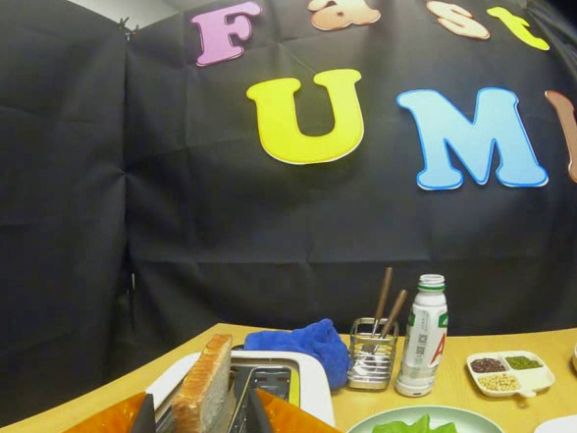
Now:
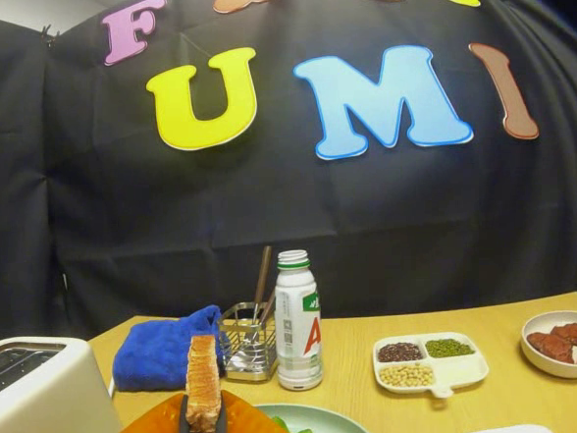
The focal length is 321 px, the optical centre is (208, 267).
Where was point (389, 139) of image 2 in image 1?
[481, 177]
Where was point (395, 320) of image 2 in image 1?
[481, 340]
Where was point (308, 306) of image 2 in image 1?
[441, 324]
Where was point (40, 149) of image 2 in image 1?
[120, 143]
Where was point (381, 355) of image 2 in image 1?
[474, 368]
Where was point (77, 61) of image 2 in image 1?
[163, 57]
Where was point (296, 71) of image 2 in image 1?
[399, 100]
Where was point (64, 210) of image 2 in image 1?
[143, 209]
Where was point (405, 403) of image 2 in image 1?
[499, 403]
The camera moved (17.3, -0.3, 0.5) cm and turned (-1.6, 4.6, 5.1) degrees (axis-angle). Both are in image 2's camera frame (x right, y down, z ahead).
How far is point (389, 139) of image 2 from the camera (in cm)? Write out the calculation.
Same point in image 1: (481, 177)
Lens distortion: too large to triangulate
Depth: about 53.4 cm
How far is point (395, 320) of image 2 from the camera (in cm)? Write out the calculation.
Same point in image 1: (481, 340)
Lens distortion: too large to triangulate
Depth: about 52.1 cm
